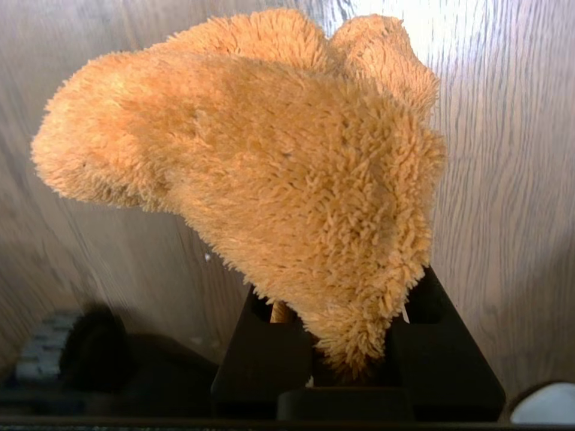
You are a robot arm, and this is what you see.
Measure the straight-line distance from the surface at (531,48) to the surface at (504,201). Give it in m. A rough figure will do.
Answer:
0.16
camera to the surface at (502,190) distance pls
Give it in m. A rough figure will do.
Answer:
0.43
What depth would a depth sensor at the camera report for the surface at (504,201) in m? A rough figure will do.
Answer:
0.44
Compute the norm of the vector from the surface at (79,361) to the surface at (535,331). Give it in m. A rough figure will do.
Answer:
0.59
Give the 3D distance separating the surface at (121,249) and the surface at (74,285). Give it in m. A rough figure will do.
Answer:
0.10
